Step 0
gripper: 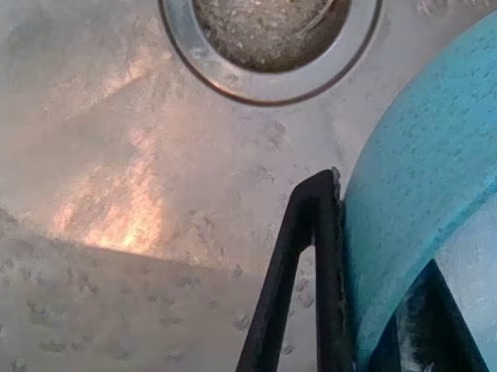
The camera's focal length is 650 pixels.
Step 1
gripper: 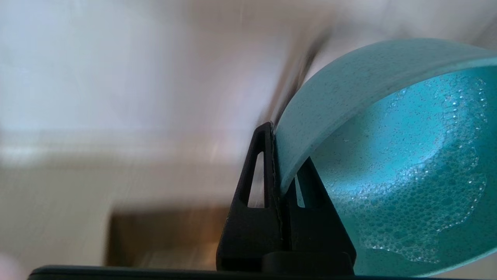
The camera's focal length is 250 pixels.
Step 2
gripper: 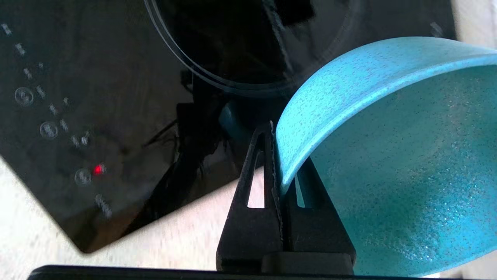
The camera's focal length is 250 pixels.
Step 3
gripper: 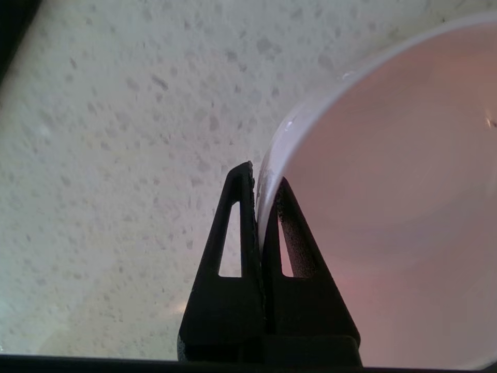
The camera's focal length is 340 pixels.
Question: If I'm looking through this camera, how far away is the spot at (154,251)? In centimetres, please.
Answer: It's 15.3 cm away.

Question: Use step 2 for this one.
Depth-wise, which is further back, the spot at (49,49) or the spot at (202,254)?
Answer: Probably the spot at (202,254).

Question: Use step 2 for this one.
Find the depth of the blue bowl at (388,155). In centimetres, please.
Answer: It's roughly 17.6 cm from the lens.

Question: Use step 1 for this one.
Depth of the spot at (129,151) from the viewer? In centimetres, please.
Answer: Close to 43.6 cm.

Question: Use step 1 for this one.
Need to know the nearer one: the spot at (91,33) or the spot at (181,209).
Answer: The spot at (91,33), it seems.

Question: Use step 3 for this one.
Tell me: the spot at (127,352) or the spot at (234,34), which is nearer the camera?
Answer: The spot at (234,34) is closer.

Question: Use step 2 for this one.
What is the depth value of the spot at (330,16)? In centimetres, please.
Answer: I'd estimate 25.0 cm.

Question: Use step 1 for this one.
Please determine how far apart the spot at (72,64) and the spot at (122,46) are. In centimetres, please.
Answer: Looks like 7.1 cm.

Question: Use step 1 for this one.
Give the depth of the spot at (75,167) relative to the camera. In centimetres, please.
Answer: It's 40.0 cm away.

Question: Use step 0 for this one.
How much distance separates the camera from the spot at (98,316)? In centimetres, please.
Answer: Maybe 33.7 cm.

